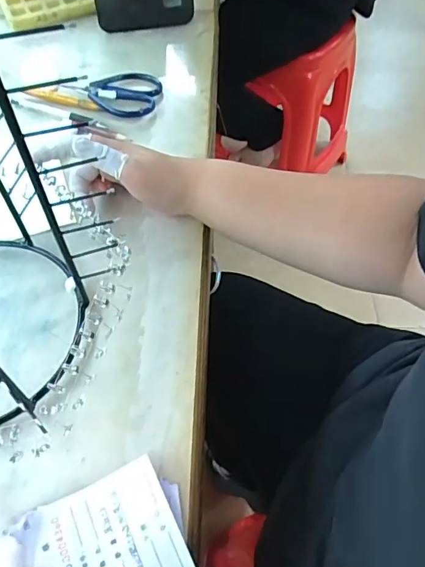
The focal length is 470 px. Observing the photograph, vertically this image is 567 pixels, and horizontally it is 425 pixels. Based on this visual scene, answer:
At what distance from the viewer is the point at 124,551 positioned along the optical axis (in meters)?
0.281

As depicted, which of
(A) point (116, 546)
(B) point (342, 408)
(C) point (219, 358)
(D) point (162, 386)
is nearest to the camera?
(A) point (116, 546)

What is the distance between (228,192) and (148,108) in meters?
0.212

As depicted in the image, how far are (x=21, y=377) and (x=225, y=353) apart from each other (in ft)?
1.482

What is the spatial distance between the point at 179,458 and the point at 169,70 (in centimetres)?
50.9

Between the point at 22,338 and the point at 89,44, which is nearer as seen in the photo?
the point at 22,338

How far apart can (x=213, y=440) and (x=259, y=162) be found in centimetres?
85.5

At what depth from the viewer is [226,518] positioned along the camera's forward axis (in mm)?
920

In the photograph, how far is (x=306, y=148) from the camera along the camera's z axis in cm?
144.1

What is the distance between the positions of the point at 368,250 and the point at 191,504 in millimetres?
229

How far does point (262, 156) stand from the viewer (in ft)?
4.586

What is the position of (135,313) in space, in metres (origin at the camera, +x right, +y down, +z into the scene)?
(-0.063, 0.025, 0.385)

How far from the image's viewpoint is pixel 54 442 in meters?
0.323

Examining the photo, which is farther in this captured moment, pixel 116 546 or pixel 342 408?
pixel 342 408

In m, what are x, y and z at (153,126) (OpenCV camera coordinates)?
(-0.066, -0.174, 0.521)

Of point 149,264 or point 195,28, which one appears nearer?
point 149,264

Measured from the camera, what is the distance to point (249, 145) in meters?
1.350

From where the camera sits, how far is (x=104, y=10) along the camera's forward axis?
0.606 m

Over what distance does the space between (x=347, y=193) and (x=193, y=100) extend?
0.247 metres

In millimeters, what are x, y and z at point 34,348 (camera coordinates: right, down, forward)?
(-141, 52, 366)

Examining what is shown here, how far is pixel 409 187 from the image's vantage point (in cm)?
39.1

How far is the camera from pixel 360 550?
0.917 ft

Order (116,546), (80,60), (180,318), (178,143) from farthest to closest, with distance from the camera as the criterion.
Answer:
1. (80,60)
2. (178,143)
3. (180,318)
4. (116,546)
